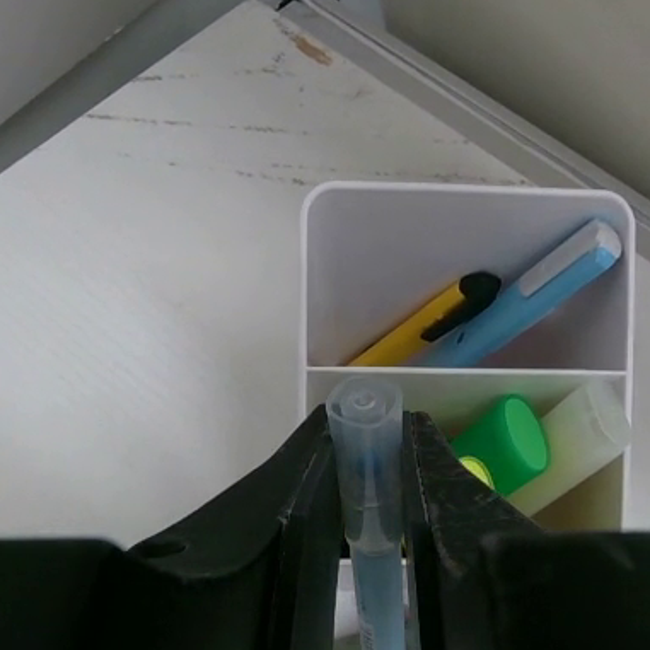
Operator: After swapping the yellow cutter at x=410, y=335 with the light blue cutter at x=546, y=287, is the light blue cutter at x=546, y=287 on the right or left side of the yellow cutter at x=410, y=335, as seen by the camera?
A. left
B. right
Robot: A. left
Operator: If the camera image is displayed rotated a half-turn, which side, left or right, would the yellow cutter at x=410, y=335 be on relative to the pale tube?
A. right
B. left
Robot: A. right
